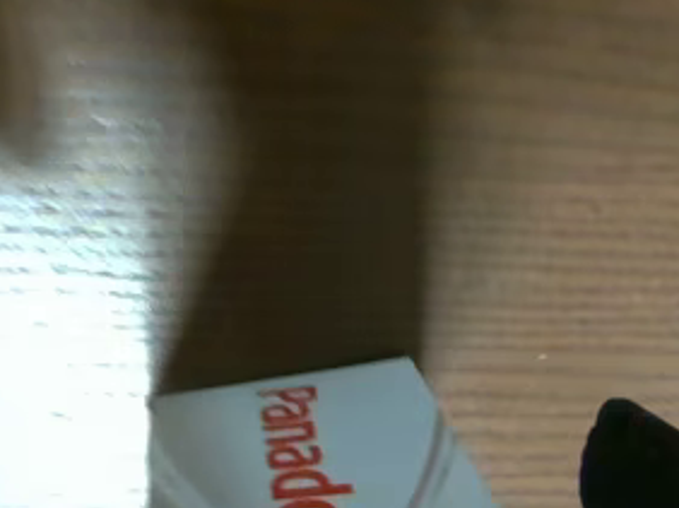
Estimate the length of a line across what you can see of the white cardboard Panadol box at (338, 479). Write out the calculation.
Physical span ≈ 5.0 cm
Edge pixels: (152, 479), (480, 479)
Apparent span = 480 − 152 = 328 px
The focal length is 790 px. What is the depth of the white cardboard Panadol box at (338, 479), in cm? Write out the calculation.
Distance from the camera = focal length × physical span ÷ apparent span = 790 × 5.0 ÷ 328 = 12.0 cm
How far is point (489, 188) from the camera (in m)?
0.147
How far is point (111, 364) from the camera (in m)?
0.147
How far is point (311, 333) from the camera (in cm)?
15.1
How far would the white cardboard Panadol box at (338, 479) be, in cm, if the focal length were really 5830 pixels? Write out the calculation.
Distance from the camera = focal length × physical span ÷ apparent span = 5830 × 5.0 ÷ 328 = 88.9 cm
